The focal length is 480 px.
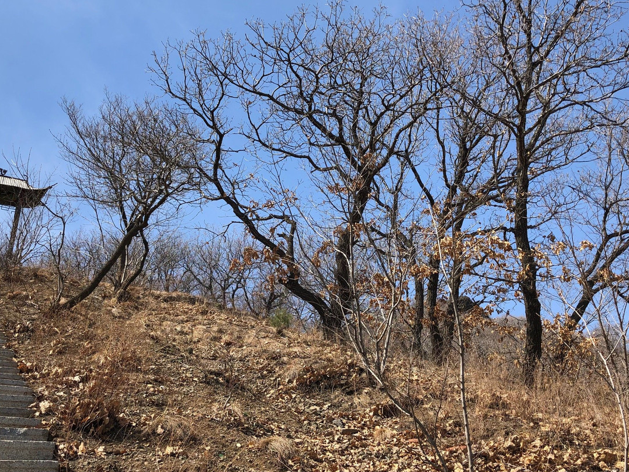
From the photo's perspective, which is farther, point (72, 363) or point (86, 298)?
point (86, 298)

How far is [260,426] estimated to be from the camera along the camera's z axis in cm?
617

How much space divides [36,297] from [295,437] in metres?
7.57

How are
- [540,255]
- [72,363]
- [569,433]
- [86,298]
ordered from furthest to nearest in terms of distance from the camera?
1. [86,298]
2. [540,255]
3. [72,363]
4. [569,433]

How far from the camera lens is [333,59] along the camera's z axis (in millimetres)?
10445

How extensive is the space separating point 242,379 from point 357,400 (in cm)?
185

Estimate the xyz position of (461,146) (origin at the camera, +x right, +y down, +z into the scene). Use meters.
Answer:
(3.36, -2.05, 11.06)

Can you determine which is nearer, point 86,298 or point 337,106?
point 337,106

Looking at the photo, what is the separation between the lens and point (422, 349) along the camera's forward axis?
27.5 ft

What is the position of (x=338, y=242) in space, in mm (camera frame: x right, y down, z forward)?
(403, 113, 8117)

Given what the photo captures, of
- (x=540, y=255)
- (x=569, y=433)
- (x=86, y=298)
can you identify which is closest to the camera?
(x=569, y=433)

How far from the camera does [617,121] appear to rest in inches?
370

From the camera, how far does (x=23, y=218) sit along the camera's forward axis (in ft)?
41.2

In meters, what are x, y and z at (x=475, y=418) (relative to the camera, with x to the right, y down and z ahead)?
(2.04, 2.31, 6.12)

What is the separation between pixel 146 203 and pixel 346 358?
6.03 metres

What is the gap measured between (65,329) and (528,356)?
8.37m

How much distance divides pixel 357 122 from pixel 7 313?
25.1ft

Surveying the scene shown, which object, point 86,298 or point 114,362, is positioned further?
point 86,298

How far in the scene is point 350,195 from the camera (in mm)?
4761

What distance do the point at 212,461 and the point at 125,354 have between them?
9.71ft

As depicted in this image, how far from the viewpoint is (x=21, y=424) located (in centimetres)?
505

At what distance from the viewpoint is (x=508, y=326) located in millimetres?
9583

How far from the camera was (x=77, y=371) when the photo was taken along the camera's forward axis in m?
6.65
